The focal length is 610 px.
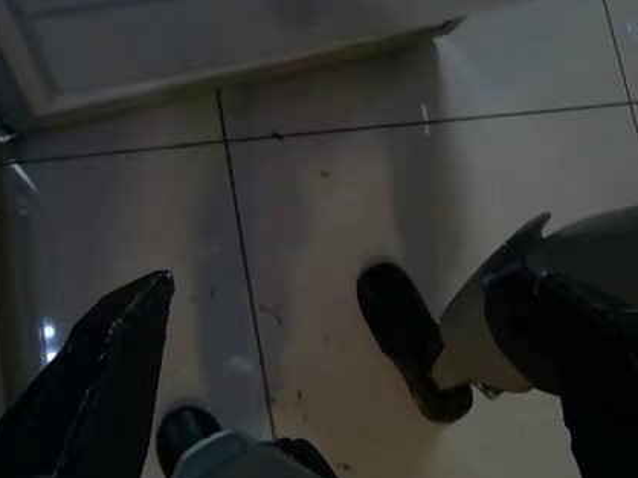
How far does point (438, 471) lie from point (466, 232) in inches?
10.92

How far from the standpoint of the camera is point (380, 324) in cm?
67.2

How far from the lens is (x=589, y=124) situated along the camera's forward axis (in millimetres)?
824

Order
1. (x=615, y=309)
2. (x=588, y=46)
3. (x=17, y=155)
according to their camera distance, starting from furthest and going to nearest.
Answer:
(x=588, y=46)
(x=17, y=155)
(x=615, y=309)

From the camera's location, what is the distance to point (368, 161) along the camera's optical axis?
2.356 ft

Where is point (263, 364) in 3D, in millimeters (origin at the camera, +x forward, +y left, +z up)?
(657, 59, -134)

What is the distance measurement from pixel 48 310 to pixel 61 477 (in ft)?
1.89

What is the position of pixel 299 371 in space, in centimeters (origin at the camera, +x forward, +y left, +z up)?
(66.7, 2.0, -14.4)

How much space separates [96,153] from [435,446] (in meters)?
0.49

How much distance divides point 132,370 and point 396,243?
640 millimetres

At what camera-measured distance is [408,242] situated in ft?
2.37

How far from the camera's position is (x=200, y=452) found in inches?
13.47

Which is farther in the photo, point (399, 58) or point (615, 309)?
point (399, 58)

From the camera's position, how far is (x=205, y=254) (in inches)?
25.63

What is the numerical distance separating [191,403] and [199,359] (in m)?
0.04

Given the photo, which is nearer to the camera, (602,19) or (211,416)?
(211,416)

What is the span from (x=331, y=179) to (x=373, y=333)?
18.1cm

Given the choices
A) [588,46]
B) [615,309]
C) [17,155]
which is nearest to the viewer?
[615,309]

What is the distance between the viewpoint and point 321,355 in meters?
0.68

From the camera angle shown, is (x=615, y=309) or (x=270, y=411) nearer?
(x=615, y=309)

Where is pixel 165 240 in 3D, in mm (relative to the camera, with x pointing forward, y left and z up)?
(639, 160, -2)

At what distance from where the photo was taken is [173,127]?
2.119ft

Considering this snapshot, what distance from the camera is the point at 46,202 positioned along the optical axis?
0.60 metres
